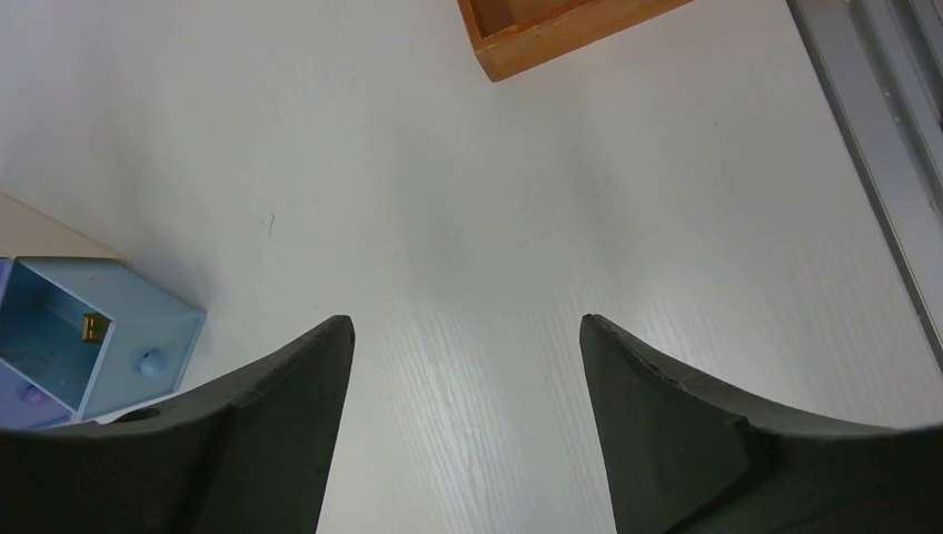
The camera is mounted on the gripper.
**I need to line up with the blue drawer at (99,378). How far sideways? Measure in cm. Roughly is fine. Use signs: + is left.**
24

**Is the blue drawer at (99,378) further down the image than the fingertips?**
yes

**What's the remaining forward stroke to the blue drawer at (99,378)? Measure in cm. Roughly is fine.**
6

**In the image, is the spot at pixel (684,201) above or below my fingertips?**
above

